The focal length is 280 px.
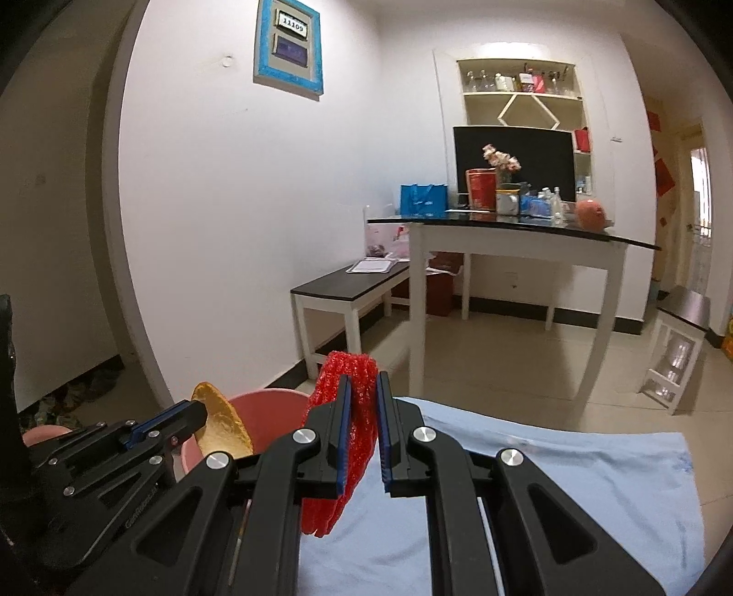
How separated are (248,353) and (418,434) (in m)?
1.05

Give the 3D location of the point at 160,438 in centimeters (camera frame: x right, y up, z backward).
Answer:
(-10.3, -6.4, -10.4)

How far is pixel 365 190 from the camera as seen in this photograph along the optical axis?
62.84 inches

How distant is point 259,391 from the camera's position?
1.388 ft

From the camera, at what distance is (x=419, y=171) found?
1.78m

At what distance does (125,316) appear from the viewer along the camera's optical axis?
0.74 metres

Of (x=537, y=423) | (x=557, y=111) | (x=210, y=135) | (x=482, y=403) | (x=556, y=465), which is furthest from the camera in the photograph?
(x=557, y=111)

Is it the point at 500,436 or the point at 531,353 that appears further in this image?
the point at 531,353

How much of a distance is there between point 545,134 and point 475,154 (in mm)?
460

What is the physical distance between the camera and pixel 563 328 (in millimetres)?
1571

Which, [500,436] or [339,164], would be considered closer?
[500,436]

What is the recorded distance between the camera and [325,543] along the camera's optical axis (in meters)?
0.21

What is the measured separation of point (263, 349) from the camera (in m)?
1.08

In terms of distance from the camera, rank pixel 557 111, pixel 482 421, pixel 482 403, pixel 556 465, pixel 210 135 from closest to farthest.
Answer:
pixel 556 465 < pixel 482 421 < pixel 210 135 < pixel 482 403 < pixel 557 111

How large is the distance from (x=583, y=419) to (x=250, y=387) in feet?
4.58

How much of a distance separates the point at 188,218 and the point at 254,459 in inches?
34.85

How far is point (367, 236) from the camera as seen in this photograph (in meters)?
1.69

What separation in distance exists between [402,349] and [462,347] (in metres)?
0.34

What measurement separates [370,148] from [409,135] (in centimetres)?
38.2

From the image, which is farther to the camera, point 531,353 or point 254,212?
point 531,353

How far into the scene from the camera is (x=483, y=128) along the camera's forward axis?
4.127 feet

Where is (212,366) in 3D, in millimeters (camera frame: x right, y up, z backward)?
(-532, -193, -868)

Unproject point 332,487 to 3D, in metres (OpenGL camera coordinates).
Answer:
(-0.008, -0.046, -0.063)
